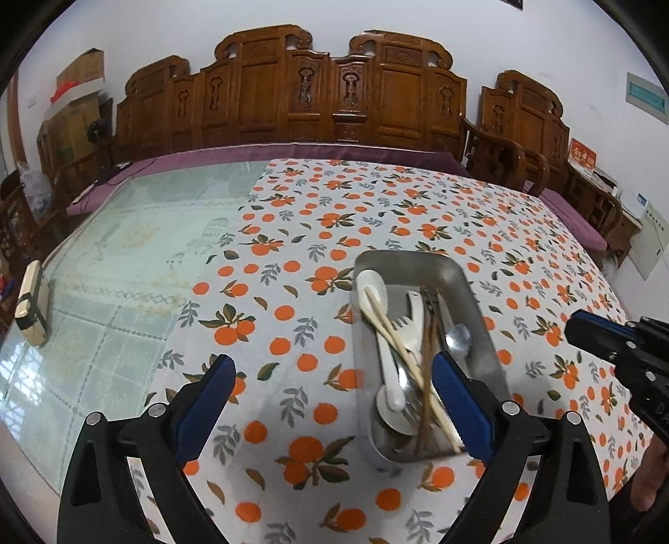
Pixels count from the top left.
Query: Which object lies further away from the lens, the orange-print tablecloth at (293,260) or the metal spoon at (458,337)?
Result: The orange-print tablecloth, it's more distant.
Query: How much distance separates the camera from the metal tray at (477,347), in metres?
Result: Around 0.219 m.
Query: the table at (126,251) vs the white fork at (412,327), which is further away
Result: The table.
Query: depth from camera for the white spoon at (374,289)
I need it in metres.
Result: About 0.273 m.
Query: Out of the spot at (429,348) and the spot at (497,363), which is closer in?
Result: It looks like the spot at (497,363) is nearer.
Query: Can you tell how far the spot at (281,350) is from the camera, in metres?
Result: Somewhere near 0.246 m.
